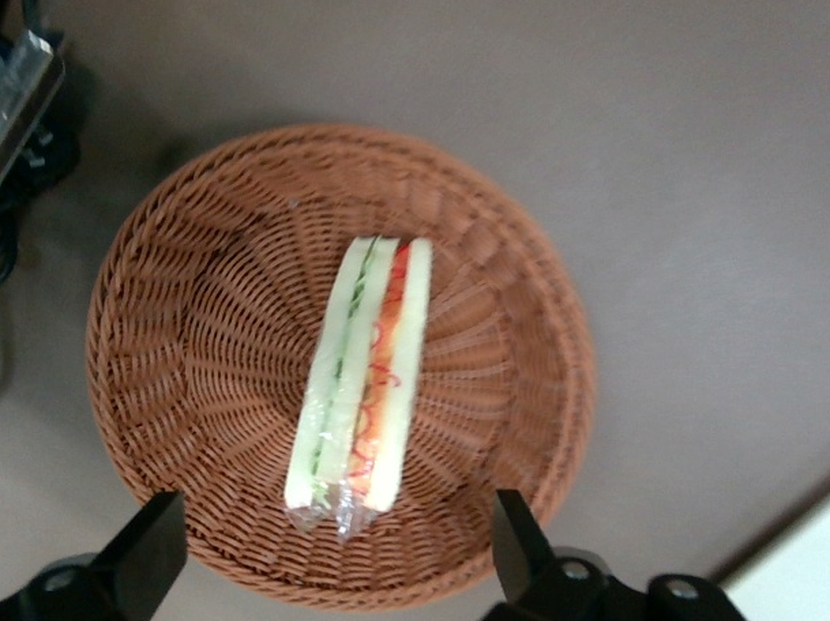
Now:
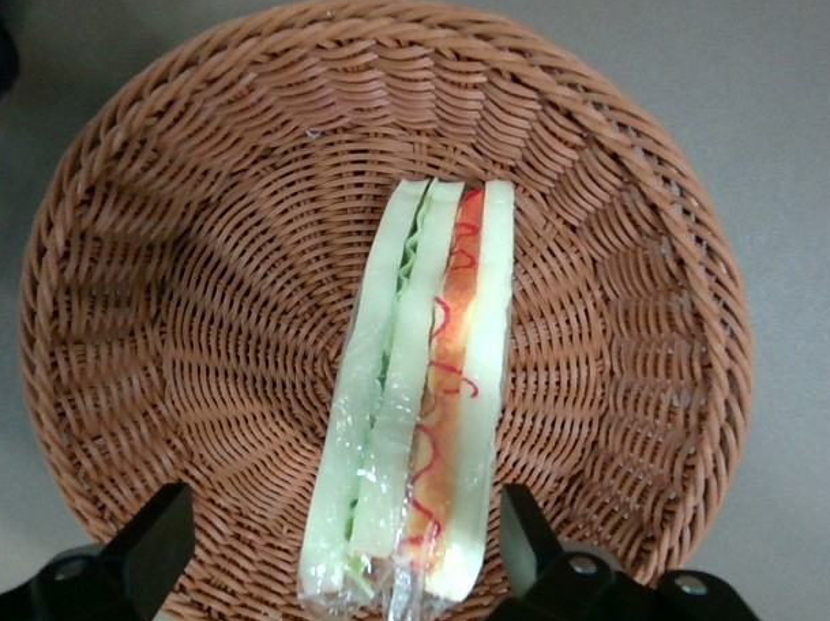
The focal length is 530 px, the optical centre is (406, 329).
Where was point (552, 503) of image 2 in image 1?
[478, 468]
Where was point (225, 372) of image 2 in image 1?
[232, 375]
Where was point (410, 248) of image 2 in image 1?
[359, 287]
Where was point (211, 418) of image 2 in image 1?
[222, 410]
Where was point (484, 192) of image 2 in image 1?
[410, 248]
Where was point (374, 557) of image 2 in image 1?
[330, 484]
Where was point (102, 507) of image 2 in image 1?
[144, 475]
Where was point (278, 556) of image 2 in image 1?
[274, 514]
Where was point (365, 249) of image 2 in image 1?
[331, 286]
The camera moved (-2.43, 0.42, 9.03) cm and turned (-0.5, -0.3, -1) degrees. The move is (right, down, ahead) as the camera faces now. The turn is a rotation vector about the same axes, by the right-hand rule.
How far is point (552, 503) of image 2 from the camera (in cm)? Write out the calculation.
Same point in image 1: (478, 468)
Lens distortion: small
Without the rotation = (478, 468) rotated by (0.5, 0.3, 1) degrees = (478, 464)
Parallax in x = 478 - 552 = -74 px
Pixels from centre = 478 - 406 = 72 px
Depth = (focal length × move right - pixels from centre × move ahead) / parallax = (530 × (-2.43) - 72 × 9.03) / (-74) = (-1287.9 - 650.16) / (-74) = -1938.06 / (-74) = 26.2 cm
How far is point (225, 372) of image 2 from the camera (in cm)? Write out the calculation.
Same point in image 1: (232, 375)
Lens distortion: small
Without the rotation = (232, 375) rotated by (0.5, 0.3, 1) degrees = (234, 367)
Parallax in x = 234 - 225 = 9 px, too small to triangulate
Depth ≈ 26.3 cm
